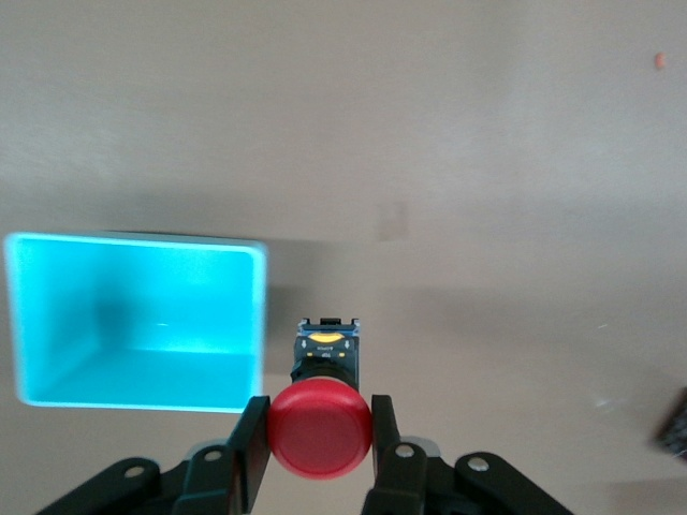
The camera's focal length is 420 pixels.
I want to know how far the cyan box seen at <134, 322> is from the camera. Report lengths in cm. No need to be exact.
Looks like 32 cm.

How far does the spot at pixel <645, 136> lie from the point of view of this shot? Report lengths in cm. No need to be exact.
I'd say 31 cm.

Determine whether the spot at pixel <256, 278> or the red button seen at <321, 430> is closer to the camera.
The red button seen at <321, 430> is the nearer one.

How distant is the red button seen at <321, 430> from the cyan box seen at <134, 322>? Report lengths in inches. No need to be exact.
Around 9 in, point to point.

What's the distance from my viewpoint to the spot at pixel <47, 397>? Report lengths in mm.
256 mm from the camera.

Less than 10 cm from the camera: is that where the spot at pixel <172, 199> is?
No

